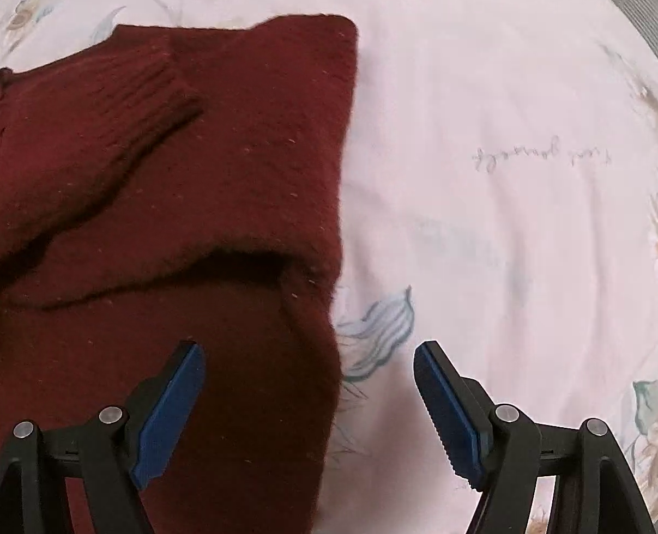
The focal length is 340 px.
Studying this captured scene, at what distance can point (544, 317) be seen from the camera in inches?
6.42

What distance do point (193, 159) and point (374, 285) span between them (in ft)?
0.355

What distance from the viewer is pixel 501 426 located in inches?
2.75

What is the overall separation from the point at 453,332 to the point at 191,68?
21.3cm

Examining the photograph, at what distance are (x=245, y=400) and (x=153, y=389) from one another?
6.2 cm

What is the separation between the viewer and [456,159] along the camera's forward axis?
0.181m

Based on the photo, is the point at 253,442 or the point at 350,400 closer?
the point at 253,442

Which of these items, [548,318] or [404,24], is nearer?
[548,318]

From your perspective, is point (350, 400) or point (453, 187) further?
point (453, 187)

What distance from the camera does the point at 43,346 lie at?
139mm

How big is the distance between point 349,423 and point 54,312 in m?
0.173

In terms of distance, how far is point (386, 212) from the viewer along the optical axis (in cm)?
17.2

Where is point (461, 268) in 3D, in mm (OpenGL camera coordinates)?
(69, -1, -167)

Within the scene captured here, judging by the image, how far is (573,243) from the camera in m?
0.174

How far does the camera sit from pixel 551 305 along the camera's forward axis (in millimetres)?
165

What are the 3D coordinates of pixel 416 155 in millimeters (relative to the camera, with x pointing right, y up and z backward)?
(50, 63, -180)

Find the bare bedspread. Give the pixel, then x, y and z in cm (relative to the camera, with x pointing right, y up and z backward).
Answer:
(510, 128), at (12.3, 9.1, -18.9)

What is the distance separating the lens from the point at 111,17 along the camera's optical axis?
0.210 meters
